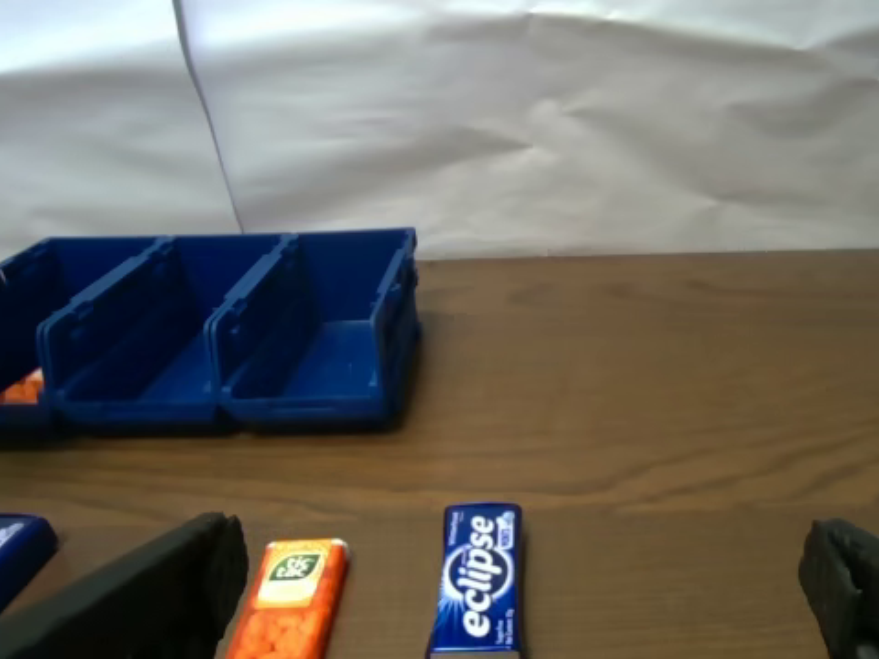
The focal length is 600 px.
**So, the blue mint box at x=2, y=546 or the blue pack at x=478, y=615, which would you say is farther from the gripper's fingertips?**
The blue mint box

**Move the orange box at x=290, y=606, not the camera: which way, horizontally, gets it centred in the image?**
Right

